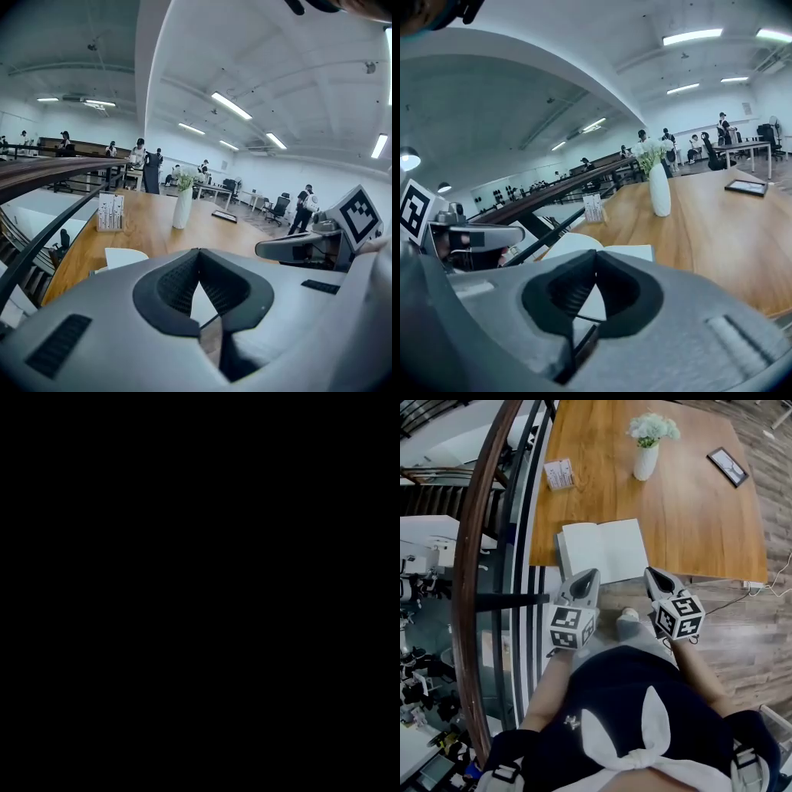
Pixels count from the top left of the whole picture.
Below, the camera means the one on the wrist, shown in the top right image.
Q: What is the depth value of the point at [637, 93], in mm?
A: I'd estimate 3493 mm.
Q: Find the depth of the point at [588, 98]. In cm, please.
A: Roughly 323.9 cm from the viewpoint.
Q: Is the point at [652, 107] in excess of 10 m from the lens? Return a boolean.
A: false
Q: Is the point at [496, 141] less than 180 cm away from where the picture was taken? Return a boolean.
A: false
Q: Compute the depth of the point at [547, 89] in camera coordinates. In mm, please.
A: Close to 2296 mm.
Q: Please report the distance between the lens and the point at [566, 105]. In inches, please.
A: It's 126.3 in away.
